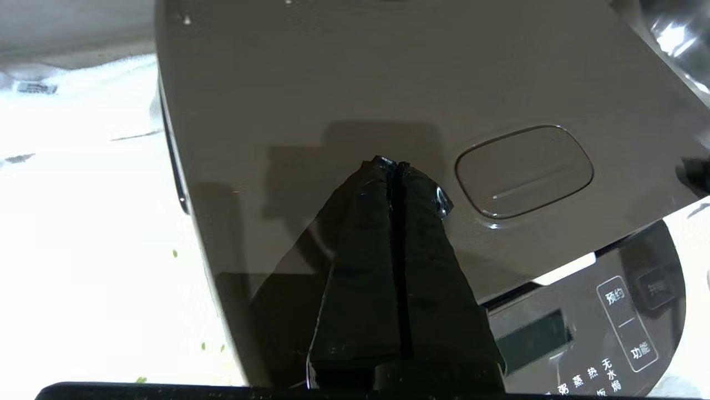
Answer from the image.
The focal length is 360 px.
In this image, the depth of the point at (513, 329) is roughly 16.1 centimetres.
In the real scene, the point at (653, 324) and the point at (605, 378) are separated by 3.9 centimetres, point to point.
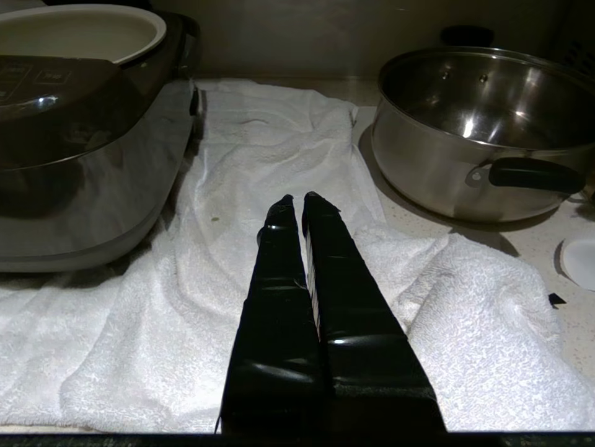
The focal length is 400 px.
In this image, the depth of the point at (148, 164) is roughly 33.3 centimetres.
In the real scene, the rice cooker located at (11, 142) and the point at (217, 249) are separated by 20.4 centimetres, point to point.
